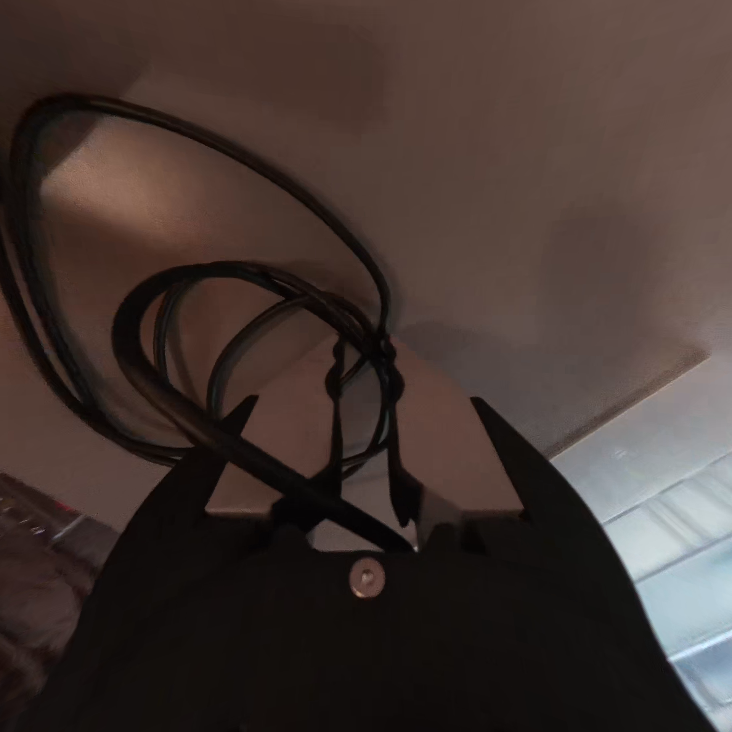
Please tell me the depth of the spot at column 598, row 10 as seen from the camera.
112 millimeters
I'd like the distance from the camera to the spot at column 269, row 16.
106 millimeters
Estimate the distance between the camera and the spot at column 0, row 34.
103 millimeters
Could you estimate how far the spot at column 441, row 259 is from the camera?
146 millimeters
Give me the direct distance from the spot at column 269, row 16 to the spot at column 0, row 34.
89 millimeters
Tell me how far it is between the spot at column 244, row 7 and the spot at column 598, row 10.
127 millimeters
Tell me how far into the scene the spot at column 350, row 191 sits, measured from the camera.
131 millimeters
